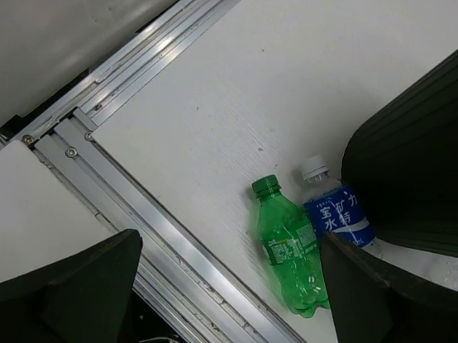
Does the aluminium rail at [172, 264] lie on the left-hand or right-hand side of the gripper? Easy: left.
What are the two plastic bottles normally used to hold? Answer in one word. Drinks
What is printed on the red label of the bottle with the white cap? The label is blue, not red.
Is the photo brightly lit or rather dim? Rather dim
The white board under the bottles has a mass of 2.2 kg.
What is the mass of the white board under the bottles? 2.2 kg
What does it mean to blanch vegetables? Boil briefly, then cool quickly
